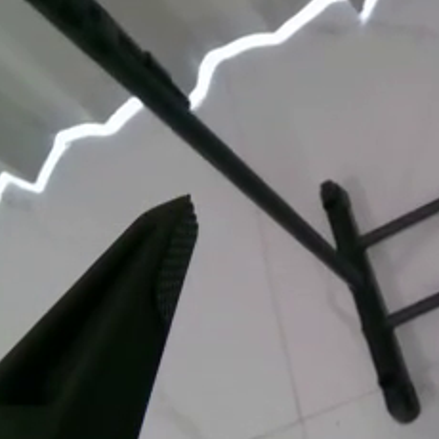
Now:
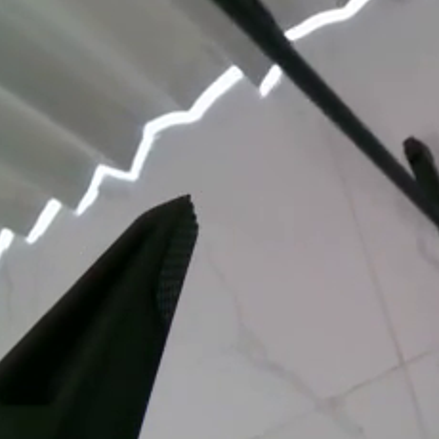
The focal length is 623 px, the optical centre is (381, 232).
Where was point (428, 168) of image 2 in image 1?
[344, 215]
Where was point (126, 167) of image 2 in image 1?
[32, 177]
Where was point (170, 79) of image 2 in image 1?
[85, 92]
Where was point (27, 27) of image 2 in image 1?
out of view
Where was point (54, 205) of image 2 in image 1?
out of view
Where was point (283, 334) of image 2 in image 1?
[182, 377]
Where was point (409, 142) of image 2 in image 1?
[327, 185]
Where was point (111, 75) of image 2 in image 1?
[19, 81]
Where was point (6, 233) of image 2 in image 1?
out of view
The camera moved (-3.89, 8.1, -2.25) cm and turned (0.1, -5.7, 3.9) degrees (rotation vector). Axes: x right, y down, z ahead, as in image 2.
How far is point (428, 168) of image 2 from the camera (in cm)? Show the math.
In image 1: (344, 215)
Lens distortion: small
Without the rotation = (344, 215) rotated by (-0.1, 5.7, -3.9) degrees = (405, 217)
Disparity in y = 217 - 168 = 49 px
Pixels from centre = 217 - 232 = -15 px
Depth = (focal length × move down - pixels from centre × move ahead) / disparity = (623 × 8.1 - (-15) × (-2.25)) / 49 = (5046.3 - 33.75) / 49 = 5012.55 / 49 = 102.3 cm
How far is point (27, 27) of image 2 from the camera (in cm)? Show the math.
In image 1: out of view, so can't triangulate
Depth by eye ≈ 116.2 cm
